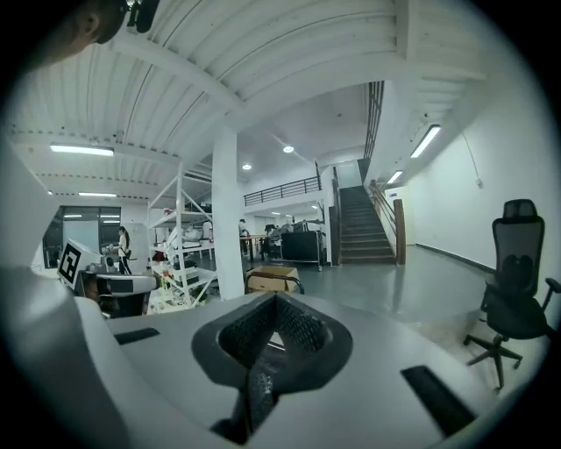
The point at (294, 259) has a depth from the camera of 2.78 m.
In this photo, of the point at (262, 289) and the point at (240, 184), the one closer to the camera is the point at (262, 289).
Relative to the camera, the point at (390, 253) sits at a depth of 2.33 m.
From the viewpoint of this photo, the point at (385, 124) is 1.69 m away.
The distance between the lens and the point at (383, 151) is 2.31 m.
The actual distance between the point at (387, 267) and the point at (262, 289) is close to 2.35 m.
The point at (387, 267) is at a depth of 2.06 m.
